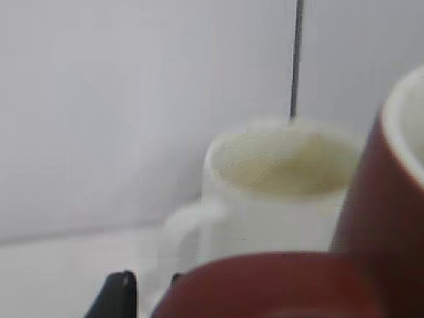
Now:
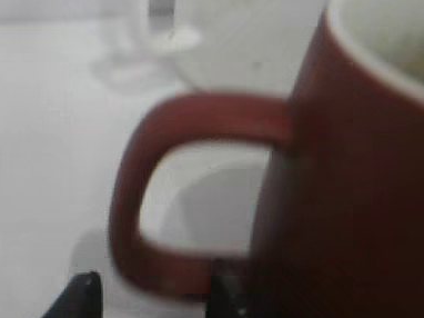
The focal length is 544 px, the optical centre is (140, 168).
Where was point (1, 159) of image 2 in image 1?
out of view
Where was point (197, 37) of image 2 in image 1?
hidden
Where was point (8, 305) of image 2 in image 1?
out of view
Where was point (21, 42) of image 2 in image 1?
[67, 269]
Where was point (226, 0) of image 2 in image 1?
hidden
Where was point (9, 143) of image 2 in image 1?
out of view
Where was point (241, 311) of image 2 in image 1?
on the gripper
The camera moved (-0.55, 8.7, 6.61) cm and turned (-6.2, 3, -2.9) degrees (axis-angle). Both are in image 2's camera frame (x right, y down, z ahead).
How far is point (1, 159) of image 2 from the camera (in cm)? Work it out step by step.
In image 1: out of view, so can't triangulate
Depth by eye ≈ 20.0 cm
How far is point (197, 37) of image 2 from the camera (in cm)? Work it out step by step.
In image 1: hidden, so can't triangulate
Depth by eye ≈ 22.2 cm
